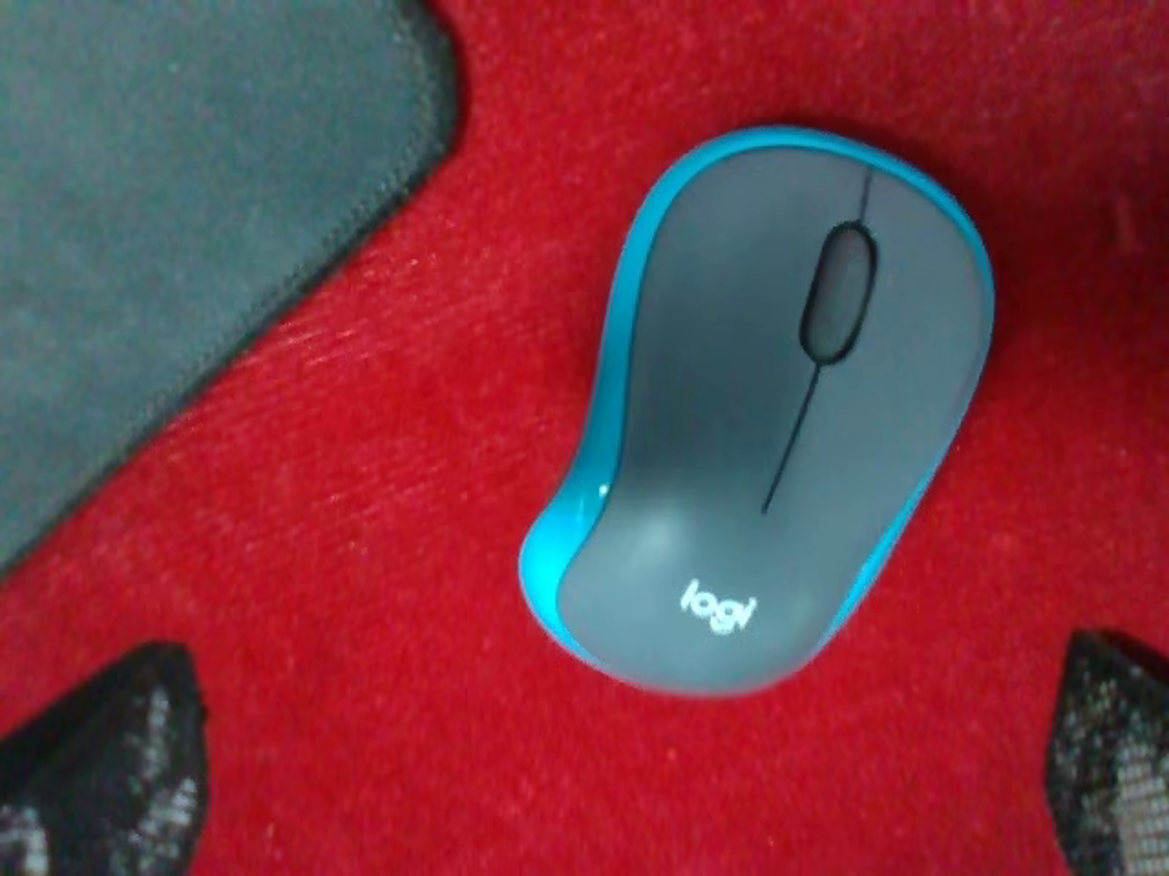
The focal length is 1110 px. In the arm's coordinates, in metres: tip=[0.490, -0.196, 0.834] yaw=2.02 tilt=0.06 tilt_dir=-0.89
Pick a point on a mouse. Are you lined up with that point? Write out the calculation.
Mouse: at (800, 311)
Where the gripper would land: (612, 500)
Gap right in the image ≈ 0.026 m
Gap up in the image ≈ 0.029 m
Image right, in the arm's axes = (cos(yaw), sin(yaw)) = (cos(2.02), sin(2.02)) = (-0.434, 0.901)
Image up, in the arm's axes = (-sin(yaw), cos(yaw)) = (-0.901, -0.434)
Move = gap right * image right + gap up * image up = 0.026 * (-0.434, 0.901) + 0.029 * (-0.901, -0.434) = (-0.037, 0.011) m
Target = tip + move = (0.490, -0.196) + (-0.037, 0.011) = (0.453, -0.185) m
Length of the move = sqrt((-0.037)^2 + 0.011^2) = 0.039 m
Lined up (within 0.02 m)? 0.039 >= 0.02, so no
